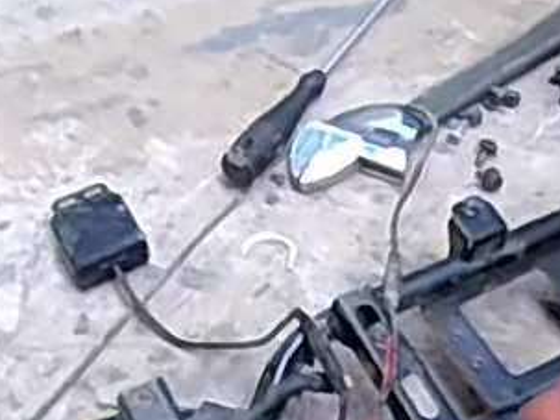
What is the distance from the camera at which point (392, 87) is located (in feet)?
2.62

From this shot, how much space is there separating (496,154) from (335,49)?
6.13 inches

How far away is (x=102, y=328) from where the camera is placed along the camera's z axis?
2.273 feet

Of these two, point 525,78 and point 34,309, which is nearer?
point 34,309

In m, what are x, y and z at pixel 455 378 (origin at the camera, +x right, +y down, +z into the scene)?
(0.102, 0.098, 0.646)

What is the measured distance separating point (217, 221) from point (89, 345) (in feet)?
0.38

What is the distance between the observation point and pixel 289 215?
0.74m

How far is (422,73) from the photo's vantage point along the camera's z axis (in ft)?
2.66

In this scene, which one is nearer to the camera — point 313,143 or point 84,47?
point 313,143

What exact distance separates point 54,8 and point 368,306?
43.0cm

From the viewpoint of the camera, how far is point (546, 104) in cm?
78.3

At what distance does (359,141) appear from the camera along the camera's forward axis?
75.8cm

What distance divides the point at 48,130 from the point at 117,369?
211mm

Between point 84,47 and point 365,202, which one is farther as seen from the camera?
point 84,47

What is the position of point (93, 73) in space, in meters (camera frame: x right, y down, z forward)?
(-0.139, -0.102, 0.843)

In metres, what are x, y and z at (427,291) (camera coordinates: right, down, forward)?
(0.082, 0.045, 0.616)

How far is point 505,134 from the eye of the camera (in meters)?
0.77

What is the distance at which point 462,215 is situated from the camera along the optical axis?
2.048ft

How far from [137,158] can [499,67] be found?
266 millimetres

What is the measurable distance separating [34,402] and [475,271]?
0.874 ft

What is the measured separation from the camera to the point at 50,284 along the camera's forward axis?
71.4 centimetres
